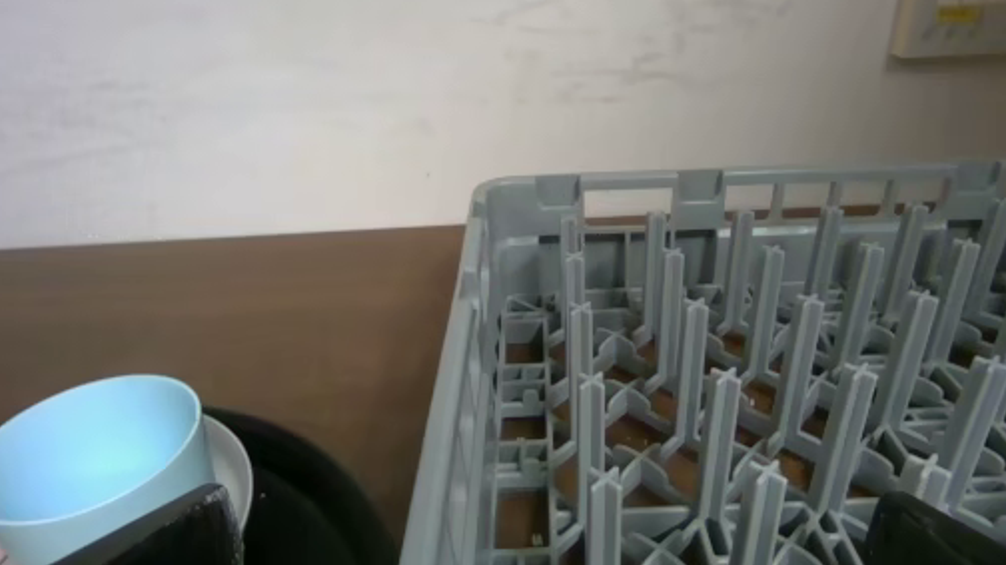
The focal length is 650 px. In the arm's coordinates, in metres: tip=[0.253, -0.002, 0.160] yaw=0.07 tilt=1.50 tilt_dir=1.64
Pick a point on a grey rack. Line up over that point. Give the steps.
Grey rack: at (807, 386)
Where the gripper would land: below the image
Offset right in the image ≈ 0.126 m
Offset up in the image ≈ 0.196 m
Image right, in the arm's axes = (cos(yaw), sin(yaw)) = (cos(0.07), sin(0.07)) = (0.998, 0.070)
Image up, in the arm's axes = (-sin(yaw), cos(yaw)) = (-0.070, 0.998)
Move = offset right × image right + offset up × image up = 0.126 × (0.998, 0.070) + 0.196 × (-0.070, 0.998) = (0.112, 0.204) m
New position = tip + move = (0.253, -0.002) + (0.112, 0.204) = (0.365, 0.202) m
Length of the move = √(0.112² + 0.204²) = 0.233 m
Lined up already (within 0.02 m)? 0.233 ≥ 0.02, so no
